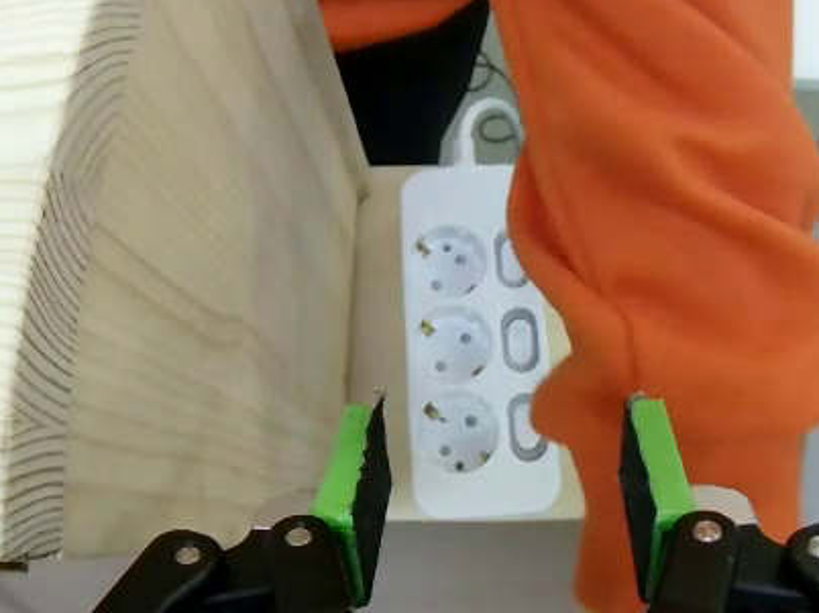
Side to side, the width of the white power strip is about 6.7cm.
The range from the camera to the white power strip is 36.0cm.
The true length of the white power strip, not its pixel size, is 17.7cm.
